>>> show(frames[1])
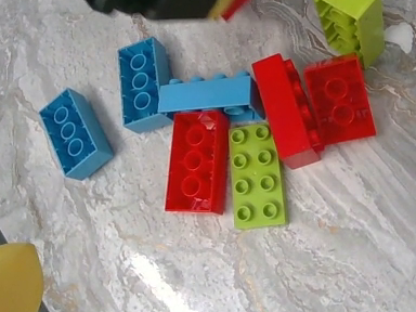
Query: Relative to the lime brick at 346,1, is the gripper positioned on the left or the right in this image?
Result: Left
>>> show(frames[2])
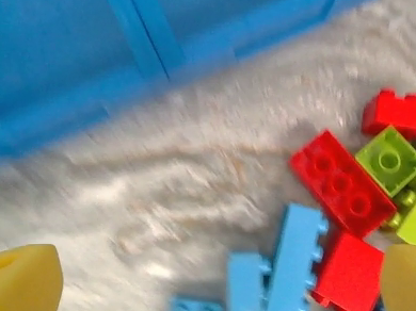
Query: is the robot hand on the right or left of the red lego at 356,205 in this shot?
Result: Left
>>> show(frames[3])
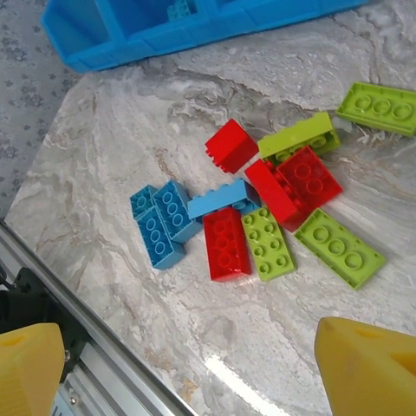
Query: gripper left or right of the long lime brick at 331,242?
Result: Left
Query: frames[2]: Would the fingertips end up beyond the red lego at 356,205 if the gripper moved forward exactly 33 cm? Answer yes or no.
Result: Yes
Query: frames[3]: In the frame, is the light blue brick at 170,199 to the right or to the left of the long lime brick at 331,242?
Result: Left
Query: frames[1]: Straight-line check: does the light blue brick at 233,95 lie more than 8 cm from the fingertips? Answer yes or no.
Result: Yes
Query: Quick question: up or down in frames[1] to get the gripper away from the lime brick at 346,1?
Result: Down
